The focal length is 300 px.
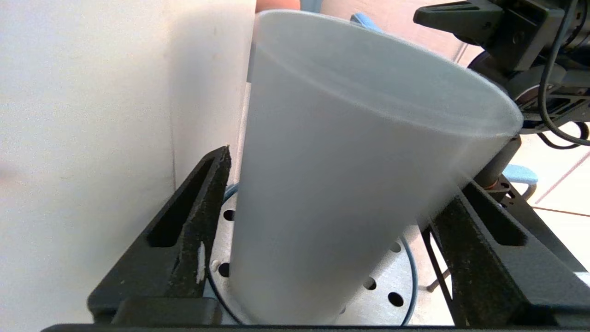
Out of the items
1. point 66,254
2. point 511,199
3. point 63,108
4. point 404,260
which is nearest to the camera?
point 63,108

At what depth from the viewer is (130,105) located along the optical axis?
74 millimetres

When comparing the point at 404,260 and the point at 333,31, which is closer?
the point at 333,31

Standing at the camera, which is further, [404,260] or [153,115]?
[404,260]

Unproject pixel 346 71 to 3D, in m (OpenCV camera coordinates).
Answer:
(0.019, -0.036, 0.110)

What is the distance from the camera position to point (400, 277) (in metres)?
0.16

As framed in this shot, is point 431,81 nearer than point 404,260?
Yes

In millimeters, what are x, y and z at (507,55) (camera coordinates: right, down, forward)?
(191, -103, 269)

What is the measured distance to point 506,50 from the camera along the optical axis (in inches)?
10.56

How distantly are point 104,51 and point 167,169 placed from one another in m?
0.04

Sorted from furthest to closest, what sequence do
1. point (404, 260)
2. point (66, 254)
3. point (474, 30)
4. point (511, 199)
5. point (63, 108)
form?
1. point (511, 199)
2. point (474, 30)
3. point (404, 260)
4. point (66, 254)
5. point (63, 108)

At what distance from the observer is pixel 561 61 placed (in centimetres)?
28.8

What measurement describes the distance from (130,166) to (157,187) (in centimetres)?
1.4

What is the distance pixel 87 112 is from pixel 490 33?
1.067ft

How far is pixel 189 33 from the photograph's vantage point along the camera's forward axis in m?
0.09

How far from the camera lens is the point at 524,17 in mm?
248

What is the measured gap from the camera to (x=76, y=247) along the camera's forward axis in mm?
86

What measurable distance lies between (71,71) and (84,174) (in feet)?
0.09

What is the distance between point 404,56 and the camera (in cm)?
9.8

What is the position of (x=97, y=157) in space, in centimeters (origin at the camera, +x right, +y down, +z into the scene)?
(-4.9, -0.3, 7.5)

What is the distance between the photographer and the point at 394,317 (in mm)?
145

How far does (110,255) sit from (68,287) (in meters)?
0.01
